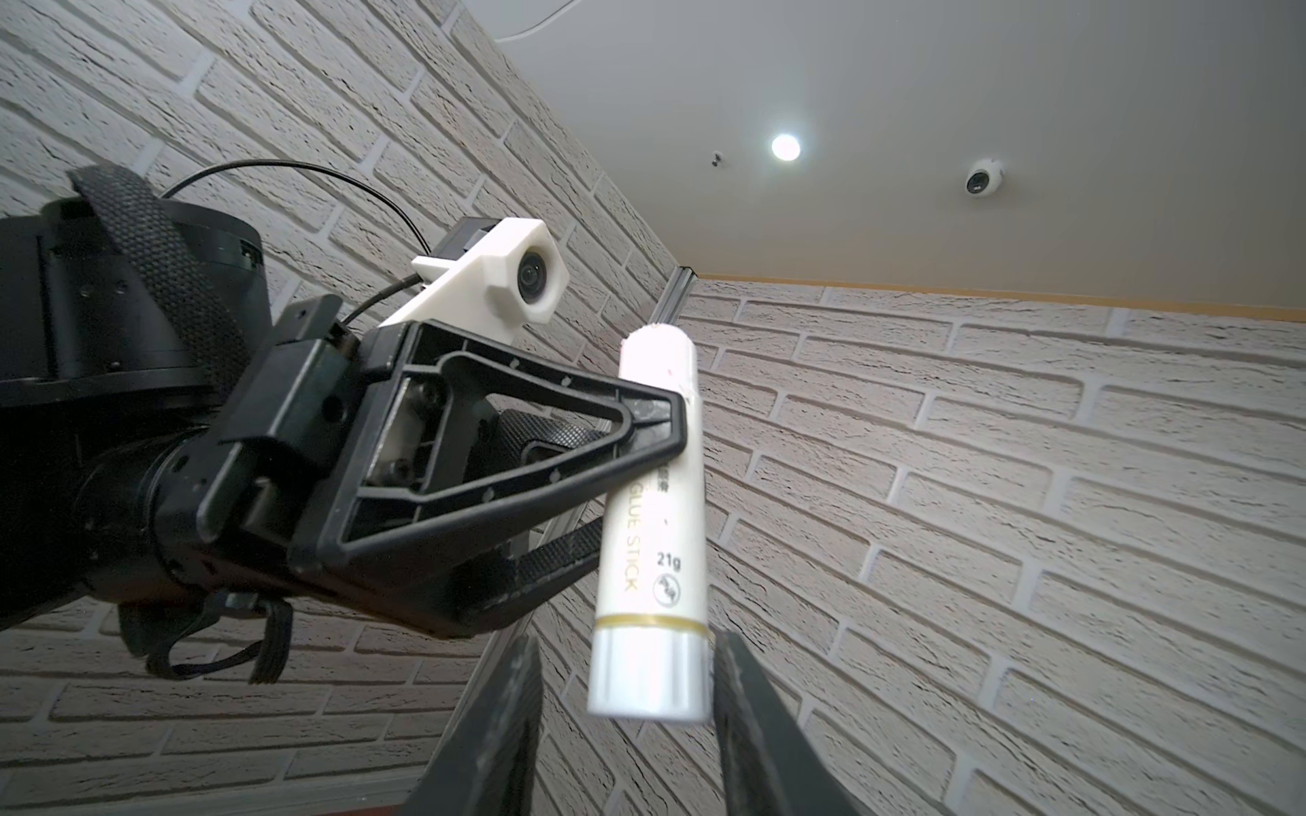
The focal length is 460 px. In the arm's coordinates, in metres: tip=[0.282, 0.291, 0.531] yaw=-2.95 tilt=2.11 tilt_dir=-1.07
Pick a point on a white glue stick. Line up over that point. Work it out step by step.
White glue stick: at (650, 661)
Where the gripper would land: (633, 661)
Offset right in the image ≈ 0.002 m
Offset up in the image ≈ -0.006 m
Image right, in the arm's axes = (cos(yaw), sin(yaw)) = (cos(-2.95), sin(-2.95)) = (-0.982, -0.190)
Image up, in the arm's axes = (-sin(yaw), cos(yaw)) = (0.190, -0.982)
Move = offset right · image right + offset up · image up = 0.002 · (-0.982, -0.190) + (-0.006) · (0.190, -0.982) = (-0.003, 0.006) m
Target = tip + move = (0.282, 0.291) + (-0.003, 0.006) = (0.279, 0.297) m
Length of the move = √((-0.003)² + 0.006²) = 0.007 m
Already lined up (within 0.02 m)? 0.007 < 0.02, so yes
